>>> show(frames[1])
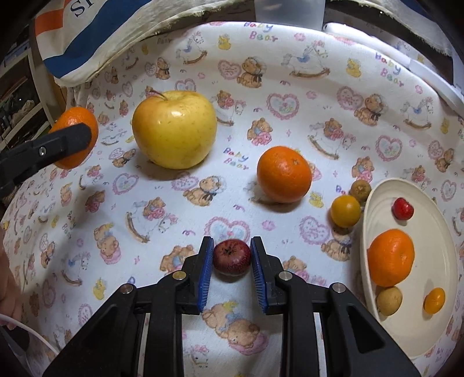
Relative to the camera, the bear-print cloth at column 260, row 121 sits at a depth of 197 mm.
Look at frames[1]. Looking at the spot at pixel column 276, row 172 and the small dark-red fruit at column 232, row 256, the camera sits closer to the small dark-red fruit at column 232, row 256.
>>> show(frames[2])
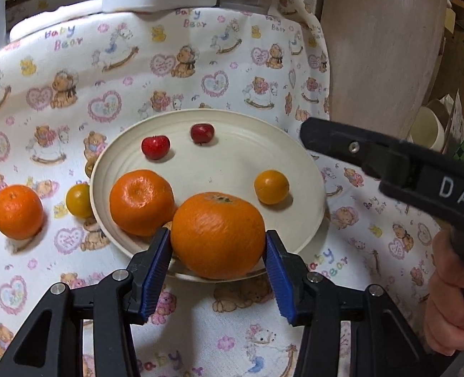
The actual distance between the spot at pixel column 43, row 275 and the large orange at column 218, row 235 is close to 141 mm.
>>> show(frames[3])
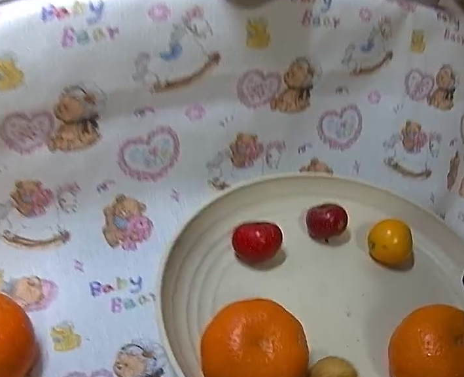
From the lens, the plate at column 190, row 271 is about 214 mm away.
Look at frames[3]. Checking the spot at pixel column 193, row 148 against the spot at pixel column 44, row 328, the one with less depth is the spot at pixel column 44, row 328.
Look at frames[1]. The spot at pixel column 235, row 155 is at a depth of 199 mm.
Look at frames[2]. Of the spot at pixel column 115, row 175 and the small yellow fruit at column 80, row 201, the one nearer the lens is the small yellow fruit at column 80, row 201.
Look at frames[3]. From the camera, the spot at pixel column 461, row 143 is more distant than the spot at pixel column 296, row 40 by 76 mm.
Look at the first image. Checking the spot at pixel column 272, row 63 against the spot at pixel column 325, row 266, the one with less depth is the spot at pixel column 325, row 266.
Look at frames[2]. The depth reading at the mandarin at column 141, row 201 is 129 mm.
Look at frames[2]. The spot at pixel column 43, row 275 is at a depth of 110 mm.
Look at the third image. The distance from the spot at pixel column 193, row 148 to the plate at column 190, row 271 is 75 mm.
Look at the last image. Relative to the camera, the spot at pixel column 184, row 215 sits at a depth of 254 mm.
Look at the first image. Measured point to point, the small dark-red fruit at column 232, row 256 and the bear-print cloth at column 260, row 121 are 158 mm apart.
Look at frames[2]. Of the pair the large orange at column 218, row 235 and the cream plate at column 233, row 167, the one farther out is the cream plate.
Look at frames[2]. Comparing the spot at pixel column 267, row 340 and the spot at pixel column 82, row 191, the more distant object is the spot at pixel column 82, row 191.
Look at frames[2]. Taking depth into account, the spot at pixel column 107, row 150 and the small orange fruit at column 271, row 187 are 148 mm apart.
